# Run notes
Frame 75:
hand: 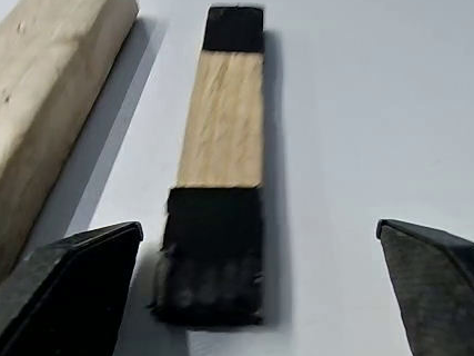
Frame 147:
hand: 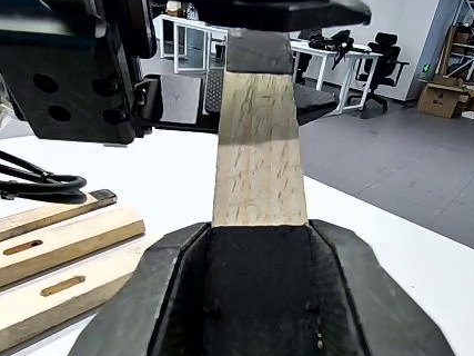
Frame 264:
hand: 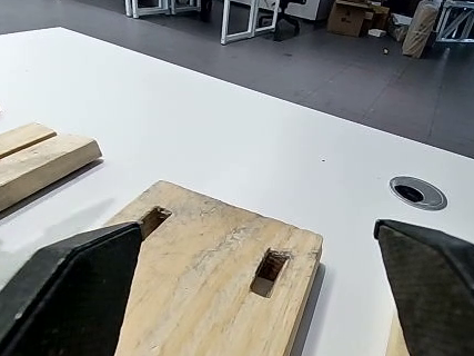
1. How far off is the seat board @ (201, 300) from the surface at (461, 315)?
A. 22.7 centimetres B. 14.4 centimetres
B. 14.4 centimetres
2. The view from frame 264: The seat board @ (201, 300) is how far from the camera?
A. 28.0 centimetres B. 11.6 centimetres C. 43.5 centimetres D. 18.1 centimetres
D. 18.1 centimetres
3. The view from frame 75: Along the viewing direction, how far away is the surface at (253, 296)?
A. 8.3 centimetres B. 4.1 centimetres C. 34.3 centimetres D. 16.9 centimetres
A. 8.3 centimetres
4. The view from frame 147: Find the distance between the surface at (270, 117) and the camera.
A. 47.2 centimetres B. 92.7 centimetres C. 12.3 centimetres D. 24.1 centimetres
C. 12.3 centimetres
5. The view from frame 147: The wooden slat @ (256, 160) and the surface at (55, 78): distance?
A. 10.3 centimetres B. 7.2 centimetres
B. 7.2 centimetres
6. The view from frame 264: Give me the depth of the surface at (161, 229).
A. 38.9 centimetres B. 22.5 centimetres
B. 22.5 centimetres
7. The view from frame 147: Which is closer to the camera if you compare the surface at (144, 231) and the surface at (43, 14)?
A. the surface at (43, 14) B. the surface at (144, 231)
A. the surface at (43, 14)
